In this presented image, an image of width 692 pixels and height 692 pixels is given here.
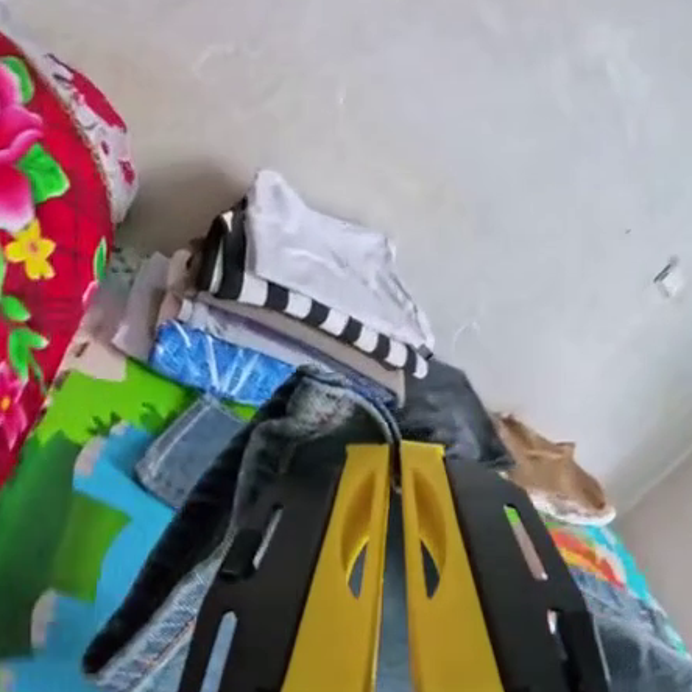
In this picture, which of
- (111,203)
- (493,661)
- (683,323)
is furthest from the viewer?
(683,323)

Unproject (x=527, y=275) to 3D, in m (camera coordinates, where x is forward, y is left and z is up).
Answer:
(1.149, -0.493, 0.210)

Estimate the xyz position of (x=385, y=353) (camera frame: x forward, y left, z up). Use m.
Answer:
(0.799, -0.072, -0.012)

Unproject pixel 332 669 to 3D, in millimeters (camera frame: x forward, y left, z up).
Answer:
(58, 4, -51)

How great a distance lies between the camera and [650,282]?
120.9cm

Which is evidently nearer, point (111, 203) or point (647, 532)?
point (111, 203)

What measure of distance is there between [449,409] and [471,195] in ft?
1.718

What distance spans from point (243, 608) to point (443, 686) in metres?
0.038

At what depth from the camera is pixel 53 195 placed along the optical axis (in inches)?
20.77

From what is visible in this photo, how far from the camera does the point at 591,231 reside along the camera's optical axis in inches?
43.22

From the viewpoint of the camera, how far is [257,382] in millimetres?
718

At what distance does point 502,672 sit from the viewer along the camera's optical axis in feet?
0.176

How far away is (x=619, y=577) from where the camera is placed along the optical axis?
3.088 ft

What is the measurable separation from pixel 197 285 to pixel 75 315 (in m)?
0.180

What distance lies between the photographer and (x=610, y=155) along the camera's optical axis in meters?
0.983

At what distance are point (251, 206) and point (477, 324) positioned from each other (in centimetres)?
71.3

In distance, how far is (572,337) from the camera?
1278mm

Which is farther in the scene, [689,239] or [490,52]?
[689,239]

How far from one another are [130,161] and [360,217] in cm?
51.1

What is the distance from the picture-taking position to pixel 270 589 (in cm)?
7.2

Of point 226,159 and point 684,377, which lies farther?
point 684,377

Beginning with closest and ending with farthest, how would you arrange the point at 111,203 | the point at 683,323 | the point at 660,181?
the point at 111,203, the point at 660,181, the point at 683,323

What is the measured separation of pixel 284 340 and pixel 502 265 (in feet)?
2.219
